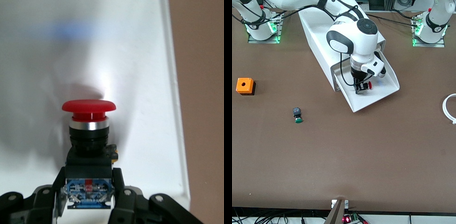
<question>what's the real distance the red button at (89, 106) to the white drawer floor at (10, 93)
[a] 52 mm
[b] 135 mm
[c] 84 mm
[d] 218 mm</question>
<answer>c</answer>
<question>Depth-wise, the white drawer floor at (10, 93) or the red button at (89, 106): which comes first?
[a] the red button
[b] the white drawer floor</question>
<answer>a</answer>
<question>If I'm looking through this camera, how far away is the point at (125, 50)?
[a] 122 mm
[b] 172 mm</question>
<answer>b</answer>
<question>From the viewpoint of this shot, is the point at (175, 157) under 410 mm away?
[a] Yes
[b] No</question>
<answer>a</answer>
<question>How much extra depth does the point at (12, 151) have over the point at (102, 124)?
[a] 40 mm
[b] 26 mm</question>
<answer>a</answer>
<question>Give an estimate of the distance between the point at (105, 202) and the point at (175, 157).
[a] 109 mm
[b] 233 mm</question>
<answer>a</answer>
